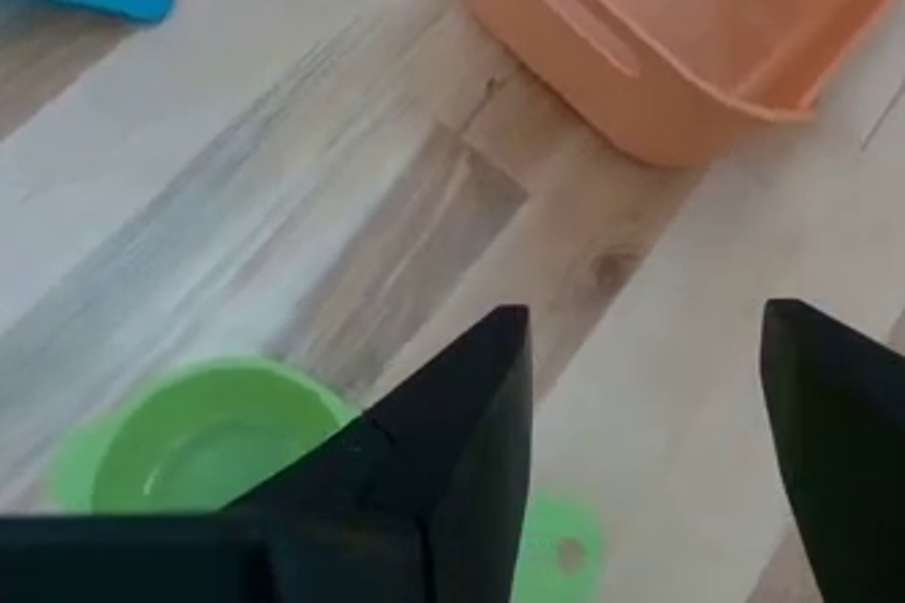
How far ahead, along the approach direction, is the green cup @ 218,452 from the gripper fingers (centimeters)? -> 10.2 centimeters
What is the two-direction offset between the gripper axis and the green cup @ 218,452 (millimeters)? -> left by 104 millimeters, down by 92 millimeters
